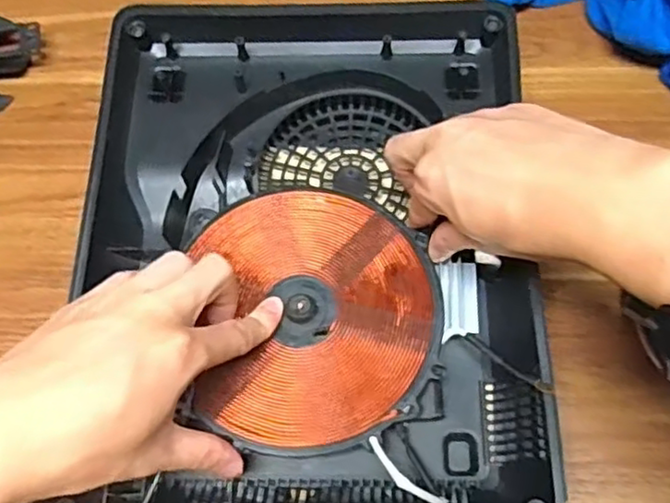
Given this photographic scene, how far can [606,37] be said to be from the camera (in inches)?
20.20

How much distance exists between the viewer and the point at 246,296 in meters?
0.388

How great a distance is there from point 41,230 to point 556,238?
0.355m

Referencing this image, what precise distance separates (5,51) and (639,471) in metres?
0.528

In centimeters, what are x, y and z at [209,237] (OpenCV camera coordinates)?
(-7.5, -0.8, 40.2)

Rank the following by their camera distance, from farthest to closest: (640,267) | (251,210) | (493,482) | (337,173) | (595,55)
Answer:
(595,55)
(337,173)
(251,210)
(493,482)
(640,267)

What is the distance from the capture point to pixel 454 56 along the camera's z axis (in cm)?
47.7

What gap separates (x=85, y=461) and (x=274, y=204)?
0.633ft

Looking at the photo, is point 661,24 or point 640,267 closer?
point 640,267

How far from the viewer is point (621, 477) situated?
0.386m

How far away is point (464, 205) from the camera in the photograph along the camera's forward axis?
0.318m

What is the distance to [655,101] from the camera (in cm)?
49.4

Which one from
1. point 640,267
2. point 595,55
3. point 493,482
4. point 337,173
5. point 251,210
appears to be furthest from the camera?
point 595,55

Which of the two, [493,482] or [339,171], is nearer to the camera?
[493,482]

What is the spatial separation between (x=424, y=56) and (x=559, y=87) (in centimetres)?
10.5

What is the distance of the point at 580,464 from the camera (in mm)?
393

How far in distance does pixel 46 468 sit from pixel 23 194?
0.909 feet

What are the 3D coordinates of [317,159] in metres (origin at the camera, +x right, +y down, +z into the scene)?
(-0.012, -0.064, 0.466)

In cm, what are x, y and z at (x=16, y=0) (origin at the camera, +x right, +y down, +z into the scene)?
(-25.3, -19.9, 54.6)

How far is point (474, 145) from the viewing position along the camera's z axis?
1.045ft

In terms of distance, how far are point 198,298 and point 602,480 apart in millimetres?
257

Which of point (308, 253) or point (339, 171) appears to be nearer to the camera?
point (308, 253)

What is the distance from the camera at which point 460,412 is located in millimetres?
392
